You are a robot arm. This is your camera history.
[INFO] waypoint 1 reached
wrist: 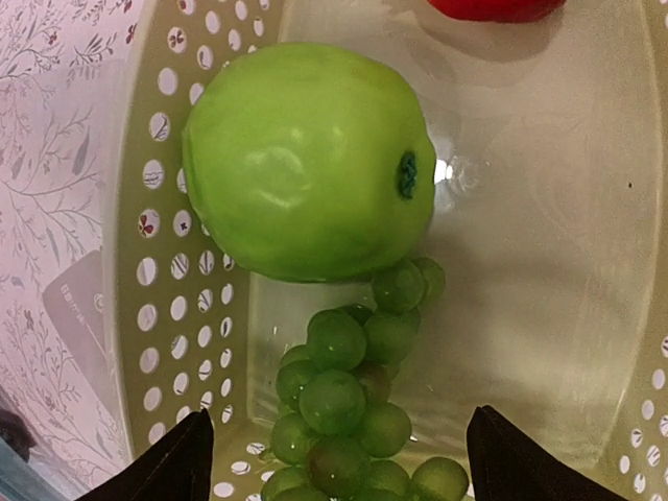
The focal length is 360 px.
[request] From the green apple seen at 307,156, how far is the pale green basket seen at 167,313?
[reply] I'd say 7.3 cm.
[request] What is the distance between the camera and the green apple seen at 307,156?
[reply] Roughly 7.8 cm.
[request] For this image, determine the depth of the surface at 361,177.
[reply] 8.0 cm.
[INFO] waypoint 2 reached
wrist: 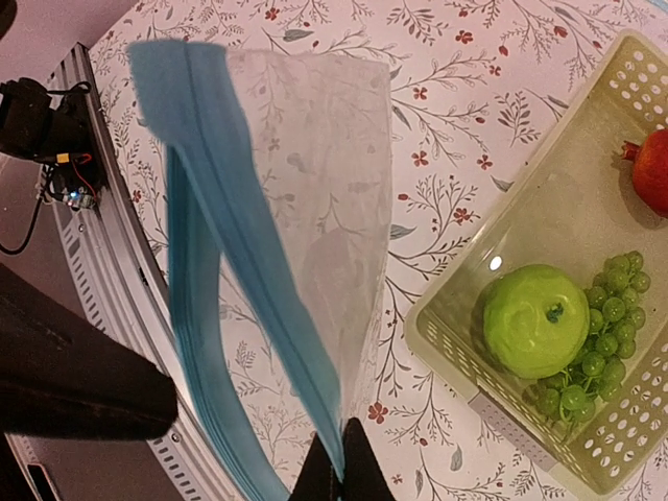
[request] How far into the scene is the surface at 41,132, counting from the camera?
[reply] The camera is 30.6 cm from the surface at 41,132.
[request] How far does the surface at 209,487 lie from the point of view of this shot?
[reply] Roughly 30.6 cm.
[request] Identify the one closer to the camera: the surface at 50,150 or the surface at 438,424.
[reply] That's the surface at 438,424.
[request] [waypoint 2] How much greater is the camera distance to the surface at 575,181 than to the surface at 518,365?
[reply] Depth difference is 5.2 cm.
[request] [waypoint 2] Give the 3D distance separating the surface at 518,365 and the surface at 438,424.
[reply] ~10.1 cm
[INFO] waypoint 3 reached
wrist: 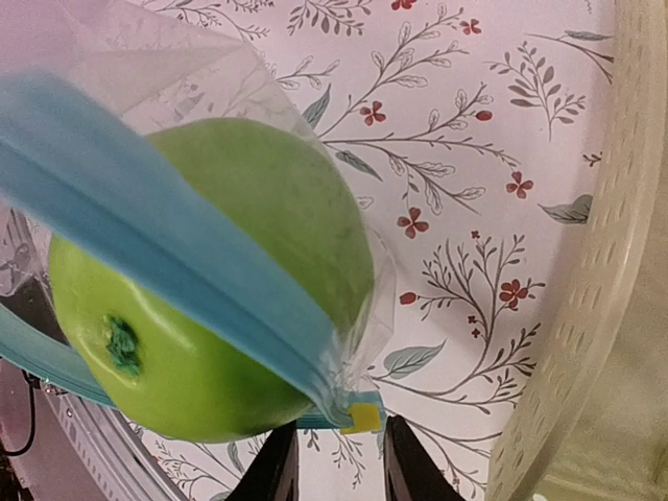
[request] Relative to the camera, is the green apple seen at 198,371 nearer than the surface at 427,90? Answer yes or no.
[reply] yes
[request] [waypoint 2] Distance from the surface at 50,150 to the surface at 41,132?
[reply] About 2.9 cm apart.
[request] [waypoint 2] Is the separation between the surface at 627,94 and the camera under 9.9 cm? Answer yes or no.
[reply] no
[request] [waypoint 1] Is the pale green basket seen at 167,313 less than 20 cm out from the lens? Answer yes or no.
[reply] yes
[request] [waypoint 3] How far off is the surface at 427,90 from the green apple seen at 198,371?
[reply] About 16.7 cm apart.
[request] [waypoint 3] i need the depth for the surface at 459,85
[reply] The camera is 16.1 cm from the surface at 459,85.
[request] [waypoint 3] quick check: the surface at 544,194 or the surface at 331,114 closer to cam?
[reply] The surface at 544,194 sits closer.
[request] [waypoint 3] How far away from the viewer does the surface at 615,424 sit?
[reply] The depth is 12.0 cm.
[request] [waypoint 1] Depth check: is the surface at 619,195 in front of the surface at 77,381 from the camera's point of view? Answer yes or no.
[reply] yes
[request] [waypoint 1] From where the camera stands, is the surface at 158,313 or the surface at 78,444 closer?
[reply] That's the surface at 158,313.
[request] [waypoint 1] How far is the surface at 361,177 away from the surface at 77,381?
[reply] The distance is about 27.0 cm.
